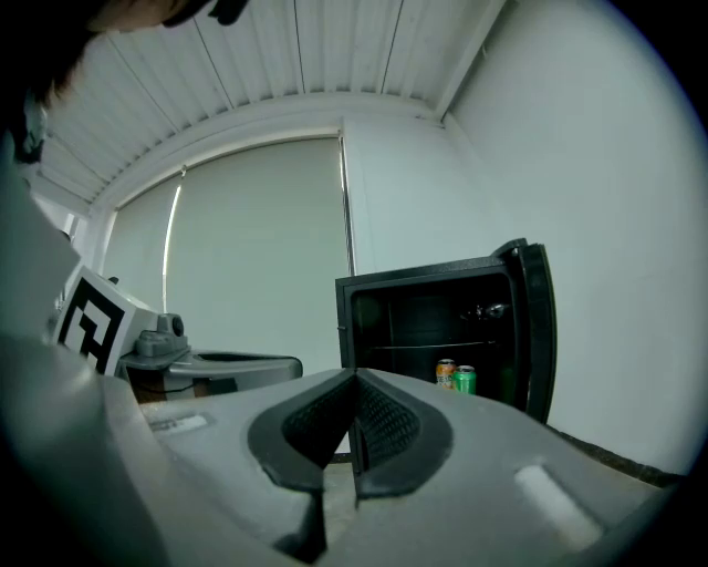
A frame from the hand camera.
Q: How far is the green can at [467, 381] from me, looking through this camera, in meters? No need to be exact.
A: 0.34 meters
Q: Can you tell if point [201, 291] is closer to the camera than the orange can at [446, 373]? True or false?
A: false
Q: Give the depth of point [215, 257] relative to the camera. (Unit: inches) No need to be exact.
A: 40 inches
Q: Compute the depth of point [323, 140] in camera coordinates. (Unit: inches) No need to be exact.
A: 49 inches
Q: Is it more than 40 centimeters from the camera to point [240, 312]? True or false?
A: true
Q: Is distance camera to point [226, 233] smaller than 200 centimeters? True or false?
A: true
